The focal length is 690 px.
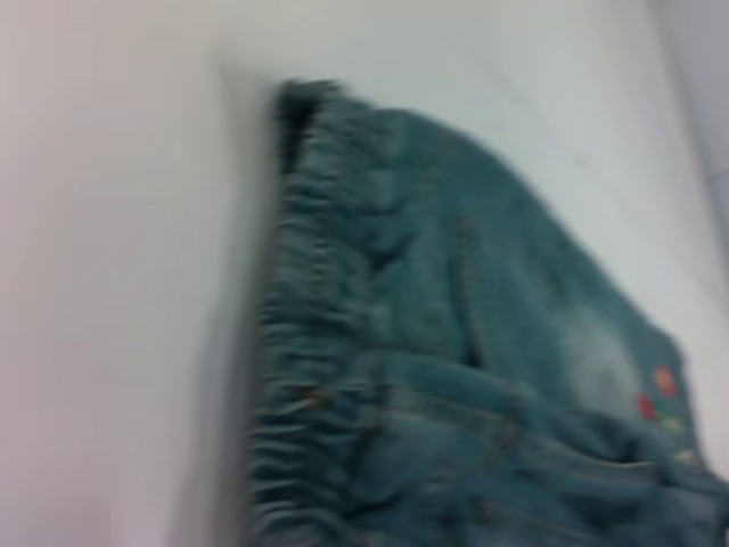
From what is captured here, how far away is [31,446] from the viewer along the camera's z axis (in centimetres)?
20.4

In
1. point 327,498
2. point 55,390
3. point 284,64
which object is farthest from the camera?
point 284,64

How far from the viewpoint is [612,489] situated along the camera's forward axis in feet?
1.346

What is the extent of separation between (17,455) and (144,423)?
0.040 meters

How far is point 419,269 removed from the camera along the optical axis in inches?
13.25

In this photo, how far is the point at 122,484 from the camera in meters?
0.220

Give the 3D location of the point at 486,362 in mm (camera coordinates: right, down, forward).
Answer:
(69, 46, 369)

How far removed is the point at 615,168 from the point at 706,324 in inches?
8.96

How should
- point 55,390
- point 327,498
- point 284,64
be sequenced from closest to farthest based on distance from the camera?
point 55,390 < point 327,498 < point 284,64

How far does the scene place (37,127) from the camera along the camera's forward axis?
0.227 meters

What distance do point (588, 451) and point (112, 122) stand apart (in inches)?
12.46

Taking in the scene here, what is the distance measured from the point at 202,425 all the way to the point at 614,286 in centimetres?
40.7

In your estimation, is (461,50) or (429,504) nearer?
(429,504)

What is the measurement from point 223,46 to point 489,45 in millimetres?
265

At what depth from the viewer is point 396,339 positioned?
0.311 meters

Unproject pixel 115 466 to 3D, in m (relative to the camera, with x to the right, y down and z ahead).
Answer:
(-0.076, 0.060, 0.220)

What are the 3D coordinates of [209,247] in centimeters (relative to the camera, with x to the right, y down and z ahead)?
(-5.7, -1.1, 26.7)

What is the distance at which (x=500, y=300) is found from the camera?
402mm

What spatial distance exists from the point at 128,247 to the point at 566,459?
0.264m

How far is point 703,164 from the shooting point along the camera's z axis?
1013 mm

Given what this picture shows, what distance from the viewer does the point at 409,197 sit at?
13.63 inches

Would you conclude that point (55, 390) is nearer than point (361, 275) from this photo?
Yes

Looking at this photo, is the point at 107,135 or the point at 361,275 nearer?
the point at 107,135
